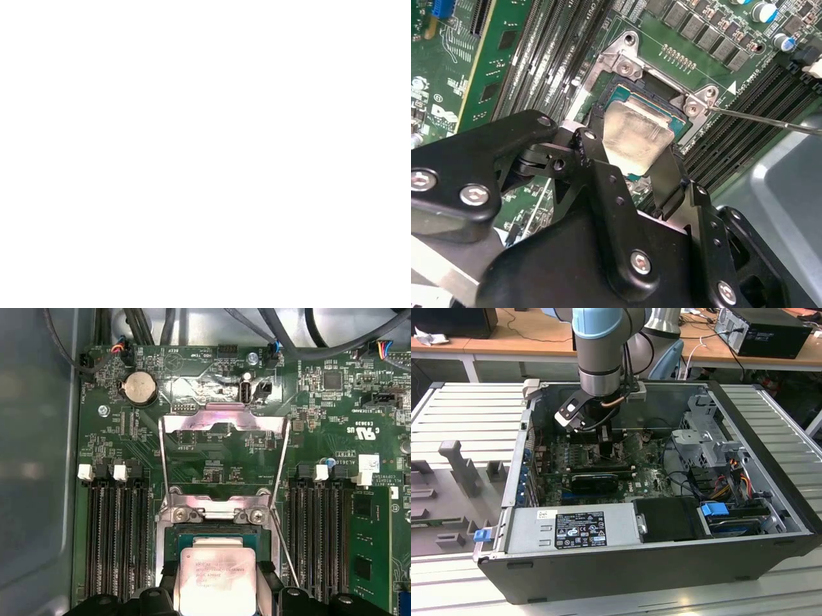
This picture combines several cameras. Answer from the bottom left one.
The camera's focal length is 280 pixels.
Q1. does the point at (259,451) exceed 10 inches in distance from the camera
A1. No.

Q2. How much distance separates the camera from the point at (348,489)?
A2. ~6.4 inches.

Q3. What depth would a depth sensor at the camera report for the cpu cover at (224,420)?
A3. ~6.8 inches.

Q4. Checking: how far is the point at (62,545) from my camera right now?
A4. ~6.4 inches.

